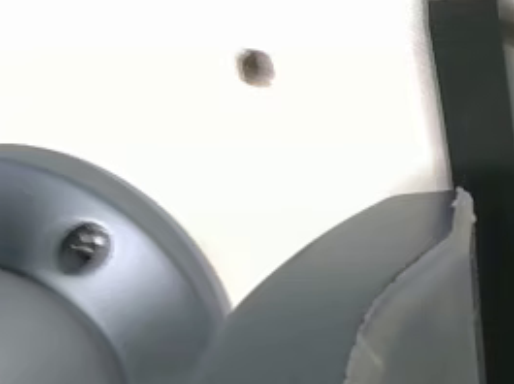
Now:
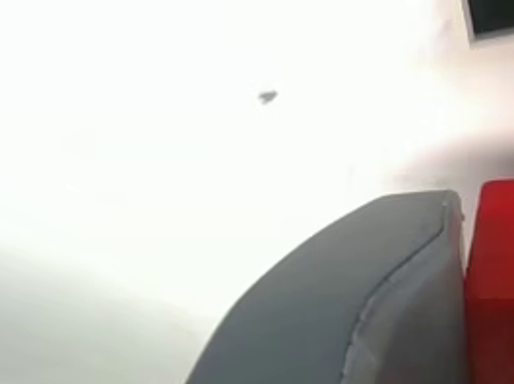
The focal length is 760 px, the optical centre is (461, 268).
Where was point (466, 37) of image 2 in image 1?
out of view
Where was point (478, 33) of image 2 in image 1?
out of view
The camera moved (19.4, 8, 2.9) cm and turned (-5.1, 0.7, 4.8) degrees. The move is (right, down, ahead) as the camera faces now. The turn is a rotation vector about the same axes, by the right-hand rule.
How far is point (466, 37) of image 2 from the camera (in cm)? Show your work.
Same point in image 1: out of view, so can't triangulate
Depth ≈ 17.5 cm
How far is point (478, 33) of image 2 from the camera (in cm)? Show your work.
Same point in image 1: out of view, so can't triangulate
Depth ≈ 17.4 cm
